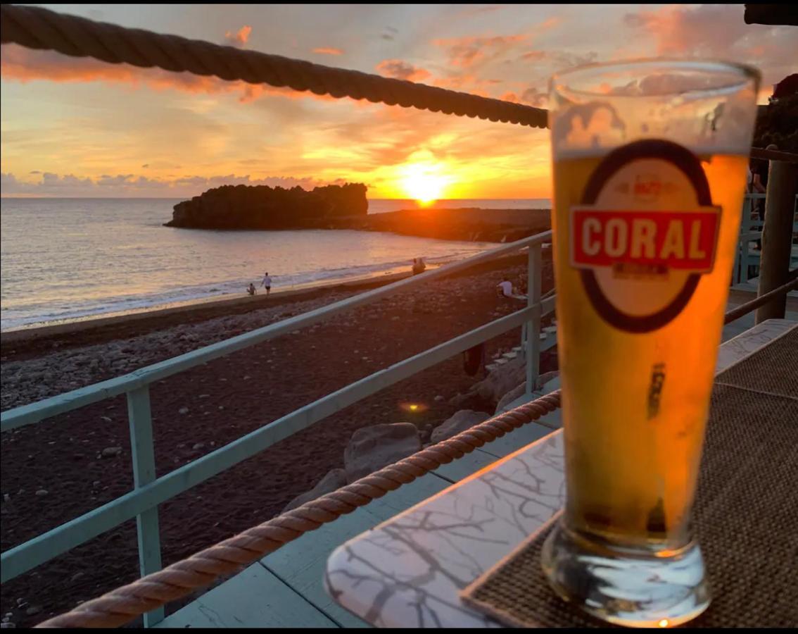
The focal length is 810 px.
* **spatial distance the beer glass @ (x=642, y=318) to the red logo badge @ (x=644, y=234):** 0.030 metres
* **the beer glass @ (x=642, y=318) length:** 0.201 metres
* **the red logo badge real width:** 0.051 metres
